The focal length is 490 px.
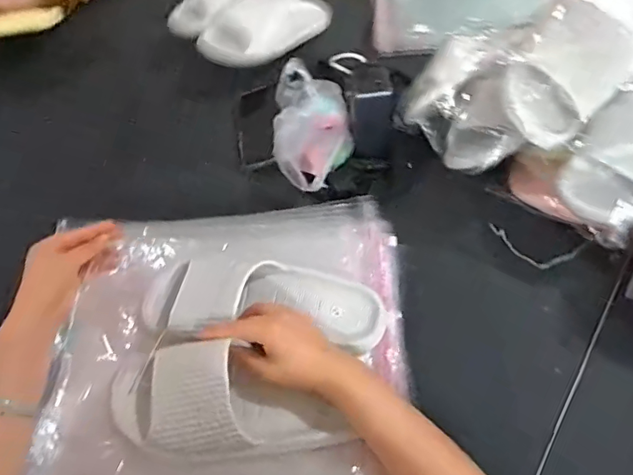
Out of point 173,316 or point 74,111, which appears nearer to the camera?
point 173,316

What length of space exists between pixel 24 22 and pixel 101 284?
62.4 centimetres

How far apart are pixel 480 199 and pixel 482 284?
0.12 metres

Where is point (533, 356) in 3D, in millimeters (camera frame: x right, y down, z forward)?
(246, 134, 553)

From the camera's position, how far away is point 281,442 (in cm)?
50.0

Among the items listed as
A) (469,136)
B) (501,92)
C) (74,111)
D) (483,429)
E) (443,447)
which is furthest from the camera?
(74,111)

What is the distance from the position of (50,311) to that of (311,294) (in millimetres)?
279

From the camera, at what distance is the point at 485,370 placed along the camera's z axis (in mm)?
558

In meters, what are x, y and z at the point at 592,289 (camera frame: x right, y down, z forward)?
(0.324, 0.061, 0.576)

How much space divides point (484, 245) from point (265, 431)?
35.7 centimetres

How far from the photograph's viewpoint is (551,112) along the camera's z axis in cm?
55.1

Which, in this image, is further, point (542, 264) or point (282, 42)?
point (282, 42)

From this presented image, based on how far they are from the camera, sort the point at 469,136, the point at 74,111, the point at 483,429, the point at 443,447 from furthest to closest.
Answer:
1. the point at 74,111
2. the point at 469,136
3. the point at 483,429
4. the point at 443,447

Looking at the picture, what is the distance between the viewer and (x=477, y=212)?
653 millimetres

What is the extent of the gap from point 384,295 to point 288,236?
143mm

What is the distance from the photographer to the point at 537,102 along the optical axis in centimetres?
55.1

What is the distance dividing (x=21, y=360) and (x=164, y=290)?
15.9cm

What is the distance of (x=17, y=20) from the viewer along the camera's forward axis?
0.89 metres

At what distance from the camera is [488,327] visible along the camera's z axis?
58.6 cm

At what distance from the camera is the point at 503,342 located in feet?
1.88

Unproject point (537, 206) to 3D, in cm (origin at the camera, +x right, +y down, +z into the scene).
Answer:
(28.1, -3.9, 62.3)

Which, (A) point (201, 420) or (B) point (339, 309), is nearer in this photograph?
(A) point (201, 420)

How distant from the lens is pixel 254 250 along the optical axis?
61.6 centimetres
